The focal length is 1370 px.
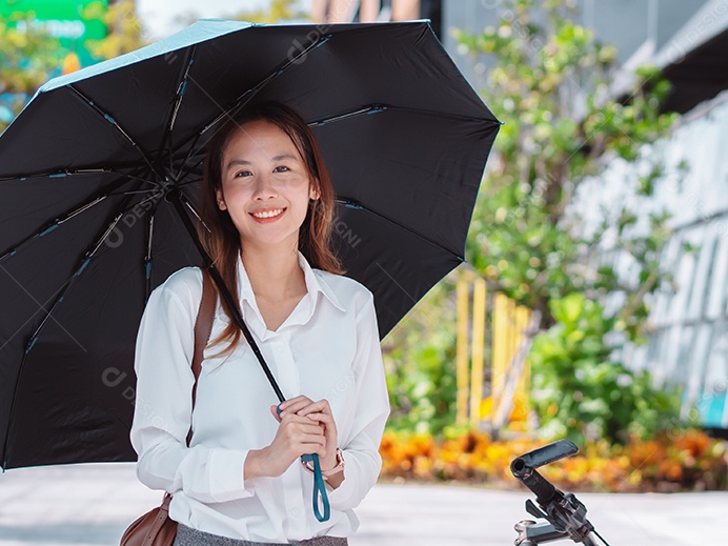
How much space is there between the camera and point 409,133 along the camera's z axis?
3230mm

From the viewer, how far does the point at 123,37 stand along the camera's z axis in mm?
21094

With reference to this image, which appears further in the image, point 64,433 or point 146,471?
point 64,433

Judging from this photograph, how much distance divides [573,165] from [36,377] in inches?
566

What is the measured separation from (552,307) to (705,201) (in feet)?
13.6

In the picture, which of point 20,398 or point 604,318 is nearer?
point 20,398

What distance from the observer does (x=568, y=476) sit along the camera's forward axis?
49.5ft

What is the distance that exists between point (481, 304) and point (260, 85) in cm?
1762

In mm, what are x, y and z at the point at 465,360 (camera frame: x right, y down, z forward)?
(1513, 1301, 20319)

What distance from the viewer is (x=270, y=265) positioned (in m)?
2.41

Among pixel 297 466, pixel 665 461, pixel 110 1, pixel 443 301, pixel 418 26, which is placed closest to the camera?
pixel 297 466

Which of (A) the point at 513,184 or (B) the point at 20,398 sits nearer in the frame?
(B) the point at 20,398

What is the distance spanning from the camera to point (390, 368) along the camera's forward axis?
2270 centimetres

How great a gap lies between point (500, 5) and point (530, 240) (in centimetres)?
364

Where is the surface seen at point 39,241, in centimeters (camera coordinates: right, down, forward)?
(-68, -7, 291)

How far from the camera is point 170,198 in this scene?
2.91 metres

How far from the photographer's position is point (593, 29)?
75.7ft

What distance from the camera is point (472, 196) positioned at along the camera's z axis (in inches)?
132

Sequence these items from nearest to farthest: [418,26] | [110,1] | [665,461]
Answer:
[418,26] < [665,461] < [110,1]

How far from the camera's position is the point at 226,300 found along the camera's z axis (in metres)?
2.31

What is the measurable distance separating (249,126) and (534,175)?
1488 cm

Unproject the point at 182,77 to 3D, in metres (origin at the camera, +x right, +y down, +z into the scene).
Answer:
(-0.36, -0.39, 2.74)

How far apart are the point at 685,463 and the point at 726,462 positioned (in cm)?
67
